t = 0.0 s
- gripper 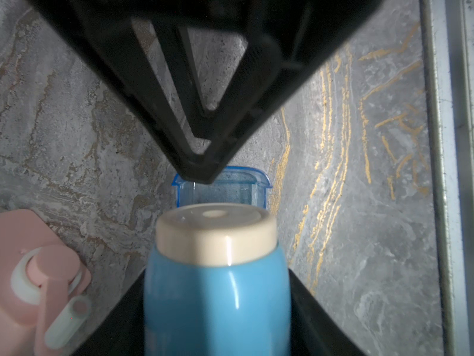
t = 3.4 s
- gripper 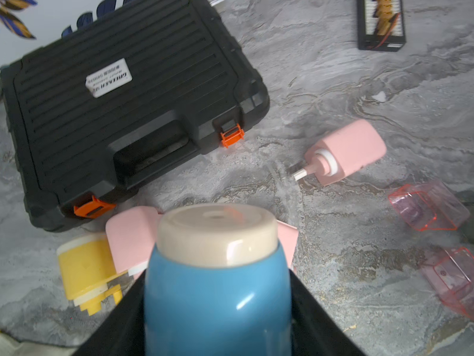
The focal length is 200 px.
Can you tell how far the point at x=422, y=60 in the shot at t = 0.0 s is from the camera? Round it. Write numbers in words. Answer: Fourteen centimetres.
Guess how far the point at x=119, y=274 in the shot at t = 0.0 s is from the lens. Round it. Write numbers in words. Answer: Fifteen centimetres.
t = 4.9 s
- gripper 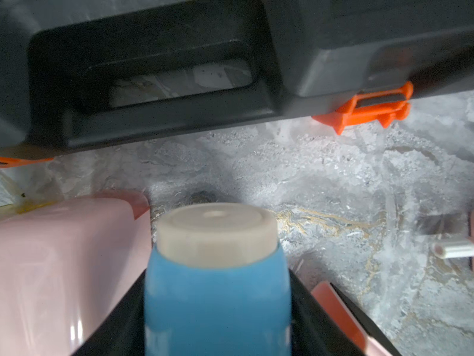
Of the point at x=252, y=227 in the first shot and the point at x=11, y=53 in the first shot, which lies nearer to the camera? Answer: The point at x=252, y=227 in the first shot.
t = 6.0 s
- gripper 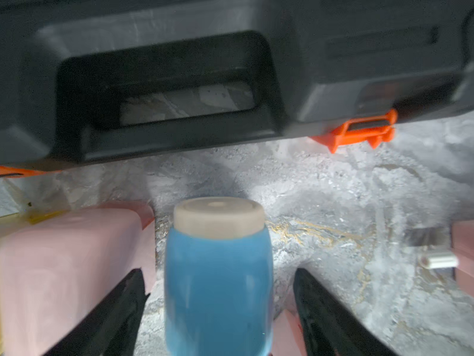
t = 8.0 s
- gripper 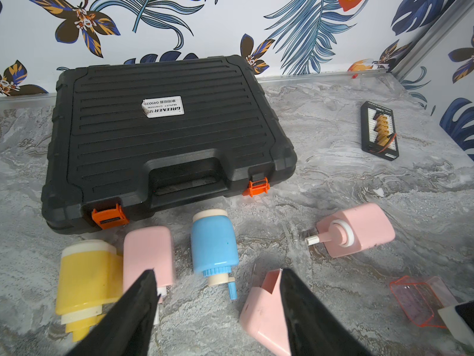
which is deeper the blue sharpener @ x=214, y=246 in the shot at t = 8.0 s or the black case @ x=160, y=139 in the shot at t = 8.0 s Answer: The black case.
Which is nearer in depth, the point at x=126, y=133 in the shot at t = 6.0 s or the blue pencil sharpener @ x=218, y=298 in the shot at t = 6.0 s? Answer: The blue pencil sharpener @ x=218, y=298 in the shot at t = 6.0 s.
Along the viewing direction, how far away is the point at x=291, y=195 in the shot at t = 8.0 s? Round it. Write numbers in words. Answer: Thirty-eight centimetres.
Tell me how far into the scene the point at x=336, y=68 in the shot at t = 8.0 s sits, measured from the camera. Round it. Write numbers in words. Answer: Sixty-two centimetres.
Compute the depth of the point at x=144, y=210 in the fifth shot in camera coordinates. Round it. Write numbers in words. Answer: Twenty-seven centimetres.
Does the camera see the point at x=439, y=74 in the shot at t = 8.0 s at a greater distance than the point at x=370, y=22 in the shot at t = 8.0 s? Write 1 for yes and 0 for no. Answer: 1
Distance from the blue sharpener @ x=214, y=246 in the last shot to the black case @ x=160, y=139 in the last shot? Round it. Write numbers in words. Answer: Seventeen centimetres.
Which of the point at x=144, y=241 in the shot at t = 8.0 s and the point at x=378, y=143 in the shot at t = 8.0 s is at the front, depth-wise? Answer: The point at x=144, y=241 in the shot at t = 8.0 s.
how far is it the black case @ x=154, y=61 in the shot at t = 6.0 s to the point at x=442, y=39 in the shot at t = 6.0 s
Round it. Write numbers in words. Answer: Thirteen centimetres.
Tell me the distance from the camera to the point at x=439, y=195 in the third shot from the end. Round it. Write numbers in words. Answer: Sixteen centimetres.
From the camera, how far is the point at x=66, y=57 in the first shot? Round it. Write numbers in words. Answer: Thirteen centimetres.
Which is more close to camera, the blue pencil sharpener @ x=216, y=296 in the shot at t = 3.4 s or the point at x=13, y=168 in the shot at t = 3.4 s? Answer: The blue pencil sharpener @ x=216, y=296 in the shot at t = 3.4 s.
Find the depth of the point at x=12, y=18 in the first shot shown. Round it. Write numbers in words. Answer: Thirteen centimetres.
